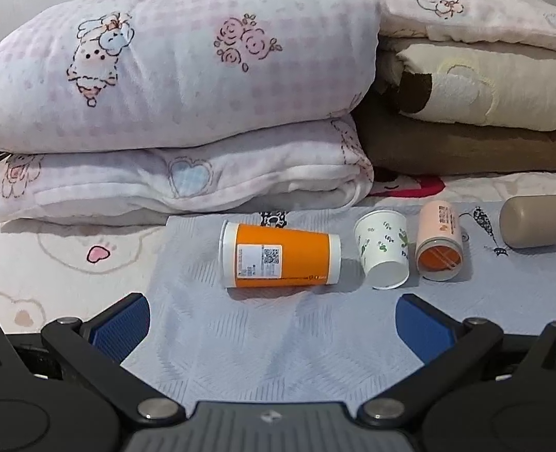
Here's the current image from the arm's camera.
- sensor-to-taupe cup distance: 452mm
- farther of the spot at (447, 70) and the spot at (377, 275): The spot at (447, 70)
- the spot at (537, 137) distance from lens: 649mm
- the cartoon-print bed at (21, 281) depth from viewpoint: 484mm
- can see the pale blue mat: Yes
